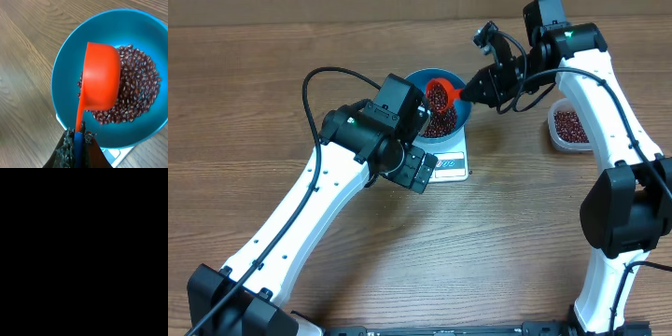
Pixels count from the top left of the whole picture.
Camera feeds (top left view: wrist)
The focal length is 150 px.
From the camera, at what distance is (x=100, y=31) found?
22.5cm

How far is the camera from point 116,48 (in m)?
0.24

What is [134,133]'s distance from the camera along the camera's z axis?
0.604 feet

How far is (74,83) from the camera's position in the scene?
0.26 metres

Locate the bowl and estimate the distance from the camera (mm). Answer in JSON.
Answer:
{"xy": [70, 61], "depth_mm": 242}

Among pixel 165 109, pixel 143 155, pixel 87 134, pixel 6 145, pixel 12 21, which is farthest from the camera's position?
pixel 12 21

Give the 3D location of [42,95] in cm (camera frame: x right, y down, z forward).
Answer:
(-10.4, 2.9, 38.0)

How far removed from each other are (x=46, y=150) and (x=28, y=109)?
11.9cm

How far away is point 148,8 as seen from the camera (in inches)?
10.71

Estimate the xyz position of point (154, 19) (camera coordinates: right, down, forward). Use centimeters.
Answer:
(7.4, -6.8, 15.7)

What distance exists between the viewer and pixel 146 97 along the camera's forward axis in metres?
0.21

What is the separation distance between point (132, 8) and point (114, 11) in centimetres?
12.9

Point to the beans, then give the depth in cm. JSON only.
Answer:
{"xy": [135, 88], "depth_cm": 21.3}

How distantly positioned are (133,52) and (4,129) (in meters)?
0.42

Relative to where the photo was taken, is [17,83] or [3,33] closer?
[17,83]

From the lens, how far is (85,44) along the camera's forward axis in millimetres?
240

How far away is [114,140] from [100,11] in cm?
26.6

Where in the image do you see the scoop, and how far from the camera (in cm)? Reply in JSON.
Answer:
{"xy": [100, 75], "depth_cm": 12.2}

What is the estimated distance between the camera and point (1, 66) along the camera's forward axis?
51.1 cm

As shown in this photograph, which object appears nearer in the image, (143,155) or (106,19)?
(106,19)
